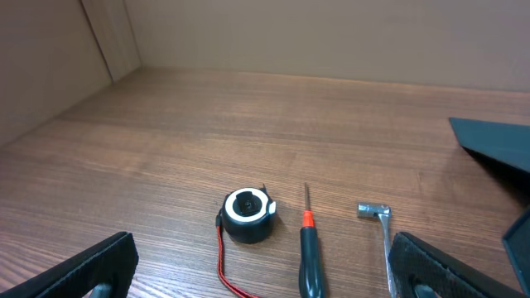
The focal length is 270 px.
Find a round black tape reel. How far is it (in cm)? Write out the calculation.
Pixel: (249, 206)
Edges: (248, 188), (248, 242)
Size in pixels = 242 − 188 = 54 px
Real size ≈ 5.4 cm
Depth = focal length × real size / size in pixels = 270 × 5.4 / 54 = 27.0 cm
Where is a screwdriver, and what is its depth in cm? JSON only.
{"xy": [311, 282], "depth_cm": 22.2}
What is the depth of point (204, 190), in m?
0.339
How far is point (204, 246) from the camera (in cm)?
27.5
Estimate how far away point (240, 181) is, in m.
0.348
